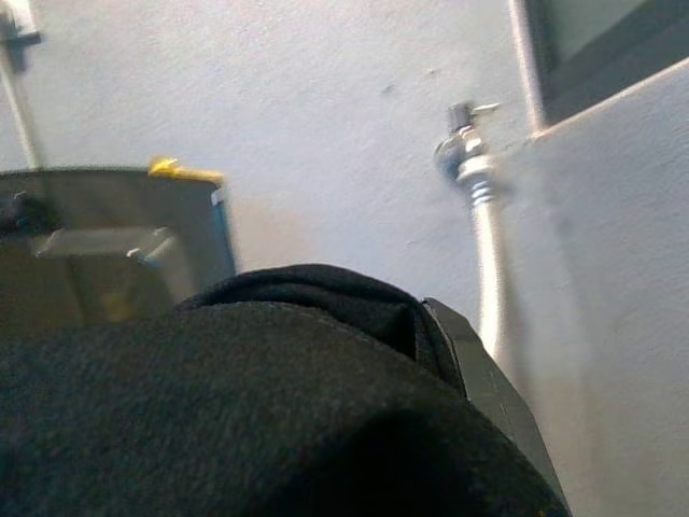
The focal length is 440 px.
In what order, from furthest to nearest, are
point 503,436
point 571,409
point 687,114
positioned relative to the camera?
point 571,409
point 687,114
point 503,436

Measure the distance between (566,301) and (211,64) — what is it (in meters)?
0.513

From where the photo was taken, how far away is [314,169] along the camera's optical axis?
0.567 metres

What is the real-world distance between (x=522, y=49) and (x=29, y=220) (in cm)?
58.3

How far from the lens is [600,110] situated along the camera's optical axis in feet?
1.353

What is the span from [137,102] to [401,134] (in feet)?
1.120

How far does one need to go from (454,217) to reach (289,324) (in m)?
0.532

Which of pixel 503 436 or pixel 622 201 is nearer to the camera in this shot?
pixel 503 436

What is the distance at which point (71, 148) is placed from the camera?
0.551 meters

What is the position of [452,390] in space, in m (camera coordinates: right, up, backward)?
(0.017, -0.021, -0.068)

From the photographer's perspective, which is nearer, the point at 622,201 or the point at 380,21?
the point at 622,201

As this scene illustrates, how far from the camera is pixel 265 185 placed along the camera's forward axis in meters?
0.562

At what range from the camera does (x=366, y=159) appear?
57.3 centimetres

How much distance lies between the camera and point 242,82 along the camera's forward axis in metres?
0.559

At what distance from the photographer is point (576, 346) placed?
466 millimetres

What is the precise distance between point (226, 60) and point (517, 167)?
391 mm

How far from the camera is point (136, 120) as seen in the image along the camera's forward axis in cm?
55.1

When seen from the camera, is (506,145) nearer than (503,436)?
No

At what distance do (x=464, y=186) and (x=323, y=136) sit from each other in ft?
0.641

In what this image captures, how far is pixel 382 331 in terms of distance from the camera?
92 mm

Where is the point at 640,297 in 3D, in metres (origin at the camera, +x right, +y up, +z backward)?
(0.257, -0.038, -0.376)

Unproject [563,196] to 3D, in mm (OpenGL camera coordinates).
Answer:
(237, 62, -468)

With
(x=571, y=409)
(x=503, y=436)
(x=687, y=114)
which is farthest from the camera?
(x=571, y=409)
